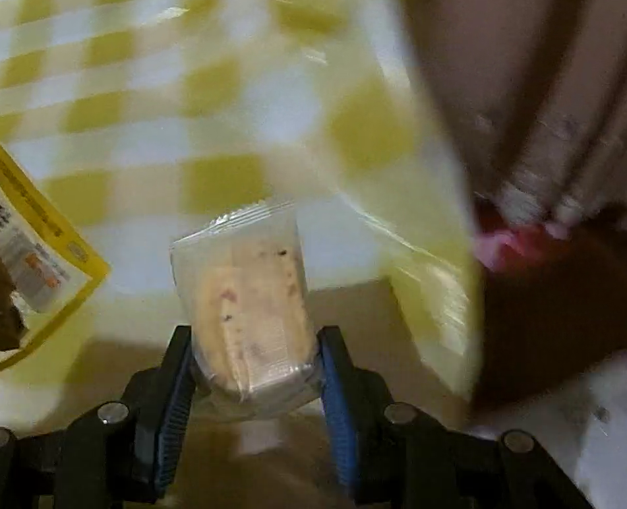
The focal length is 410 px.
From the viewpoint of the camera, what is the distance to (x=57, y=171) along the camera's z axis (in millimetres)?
267

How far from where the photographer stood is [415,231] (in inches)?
9.72

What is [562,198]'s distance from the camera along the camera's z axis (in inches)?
38.84

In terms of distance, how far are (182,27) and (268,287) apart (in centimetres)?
36.6

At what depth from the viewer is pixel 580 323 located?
104.8 centimetres

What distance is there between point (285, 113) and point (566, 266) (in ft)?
4.10

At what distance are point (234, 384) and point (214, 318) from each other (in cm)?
2.0

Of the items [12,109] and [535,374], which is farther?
[535,374]

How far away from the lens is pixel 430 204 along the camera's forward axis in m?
0.24

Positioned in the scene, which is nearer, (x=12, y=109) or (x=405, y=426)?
(x=405, y=426)

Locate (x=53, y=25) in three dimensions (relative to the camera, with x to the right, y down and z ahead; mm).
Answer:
(-307, -280, 360)

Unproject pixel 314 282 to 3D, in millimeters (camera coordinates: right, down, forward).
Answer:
(1, 16, 238)

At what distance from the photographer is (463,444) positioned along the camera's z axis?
0.08m

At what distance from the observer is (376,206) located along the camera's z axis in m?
0.26

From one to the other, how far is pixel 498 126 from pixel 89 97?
0.73 m

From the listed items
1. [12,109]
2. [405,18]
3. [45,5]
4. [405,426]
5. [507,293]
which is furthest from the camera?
[507,293]

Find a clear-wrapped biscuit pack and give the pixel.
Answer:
(249, 309)

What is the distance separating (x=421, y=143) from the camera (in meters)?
0.24
